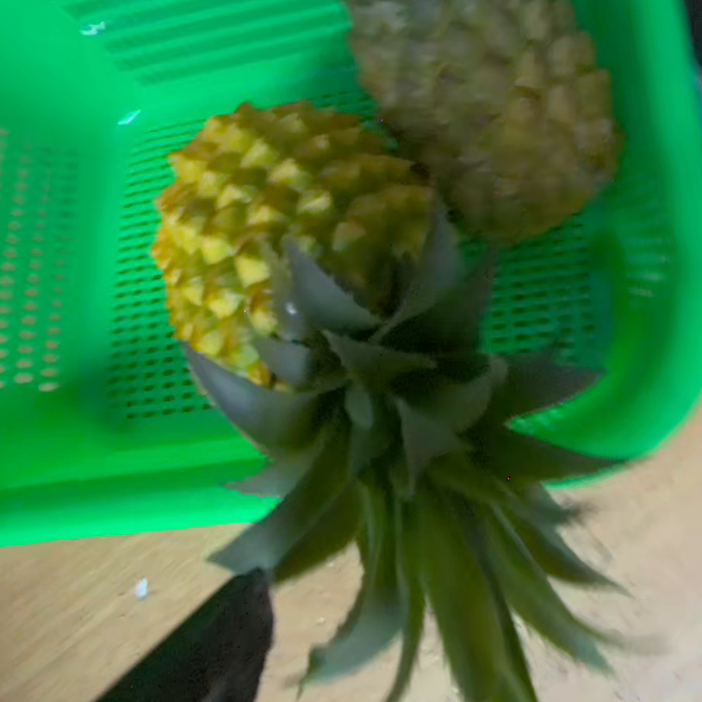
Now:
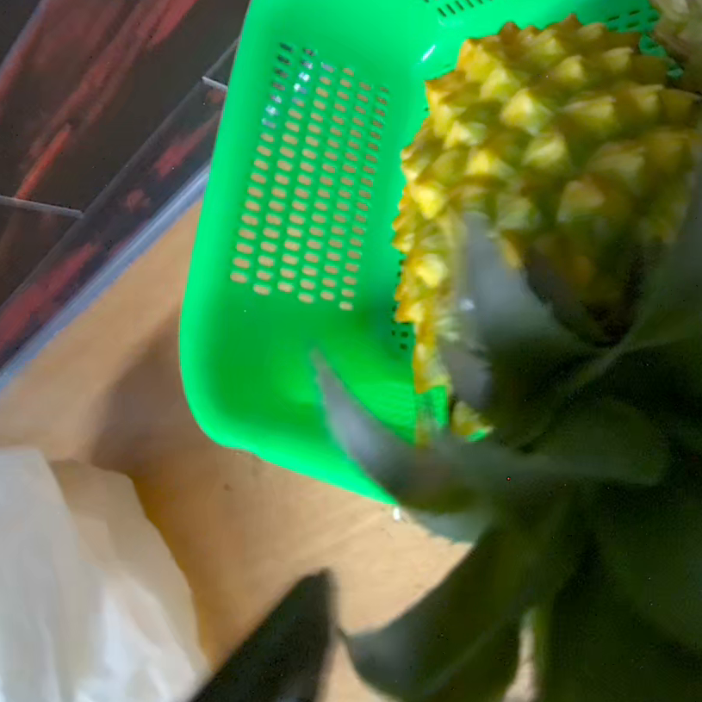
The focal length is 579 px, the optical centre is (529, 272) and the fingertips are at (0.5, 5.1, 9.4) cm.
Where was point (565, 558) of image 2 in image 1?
[381, 438]
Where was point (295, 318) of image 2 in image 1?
out of view
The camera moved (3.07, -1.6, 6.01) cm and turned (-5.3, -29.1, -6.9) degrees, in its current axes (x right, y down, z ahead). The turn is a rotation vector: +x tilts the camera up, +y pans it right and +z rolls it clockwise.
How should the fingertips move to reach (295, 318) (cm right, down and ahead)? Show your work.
Match in image 1: out of view, so can't triangulate
Depth by eye ≈ 32.0 cm
Right of the camera ≈ -13.0 cm
Down from the camera ≈ 2.4 cm
From the fingertips = (right, down, depth) − fingertips = (-13.0, 2.4, 32.0) − (0.5, 5.1, 9.4) = (-13.5, -2.7, 22.6) cm
Is that point where the fingertips would close? no
